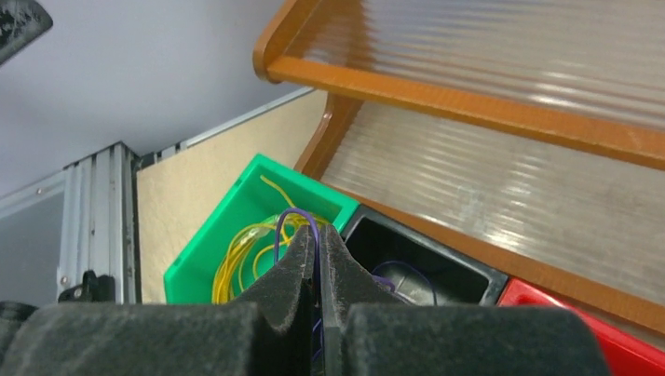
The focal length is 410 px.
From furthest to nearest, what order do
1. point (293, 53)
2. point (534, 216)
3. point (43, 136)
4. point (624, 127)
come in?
point (43, 136) > point (534, 216) > point (293, 53) > point (624, 127)

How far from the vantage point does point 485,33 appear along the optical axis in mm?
284

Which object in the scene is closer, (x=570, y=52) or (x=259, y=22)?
(x=570, y=52)

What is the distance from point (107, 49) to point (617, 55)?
1.560ft

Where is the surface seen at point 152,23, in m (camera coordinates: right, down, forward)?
(-0.198, -0.180, 0.437)

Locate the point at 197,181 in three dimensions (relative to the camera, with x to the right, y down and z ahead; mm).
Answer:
(-166, -7, 493)

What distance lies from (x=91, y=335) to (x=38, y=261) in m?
0.596

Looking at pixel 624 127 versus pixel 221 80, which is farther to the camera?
pixel 221 80

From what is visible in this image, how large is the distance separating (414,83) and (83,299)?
0.414 metres

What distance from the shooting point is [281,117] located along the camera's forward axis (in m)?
0.503

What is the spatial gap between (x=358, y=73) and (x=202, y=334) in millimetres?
268

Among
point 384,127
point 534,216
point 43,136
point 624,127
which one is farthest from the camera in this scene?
point 43,136

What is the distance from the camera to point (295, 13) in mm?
322

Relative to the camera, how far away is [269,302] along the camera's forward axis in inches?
3.05

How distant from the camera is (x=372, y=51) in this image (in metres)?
0.306

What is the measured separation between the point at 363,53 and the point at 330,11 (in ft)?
0.197

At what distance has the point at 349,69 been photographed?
0.288m

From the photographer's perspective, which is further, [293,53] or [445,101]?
[293,53]

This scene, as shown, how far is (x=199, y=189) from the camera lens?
1.597 ft

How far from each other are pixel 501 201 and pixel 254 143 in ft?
0.937

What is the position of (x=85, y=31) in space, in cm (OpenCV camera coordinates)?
(-26.4, -16.8, 42.2)

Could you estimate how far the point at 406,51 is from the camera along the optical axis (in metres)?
0.297

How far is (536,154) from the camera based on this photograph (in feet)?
1.273
